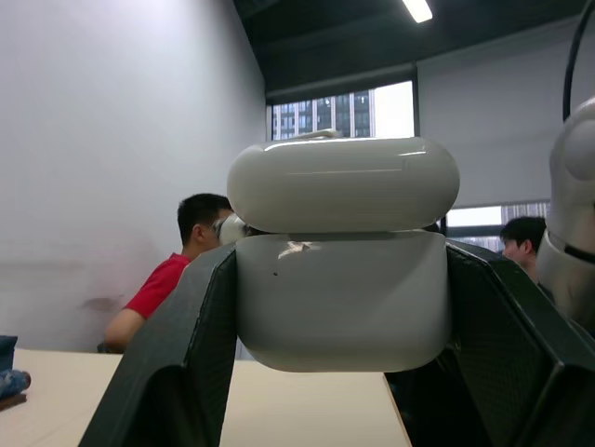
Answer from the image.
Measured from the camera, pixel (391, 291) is 81 millimetres away.
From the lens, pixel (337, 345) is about 80 millimetres away.
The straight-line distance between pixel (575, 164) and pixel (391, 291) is 231 millimetres.
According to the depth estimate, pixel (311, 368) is 85 millimetres from the camera.
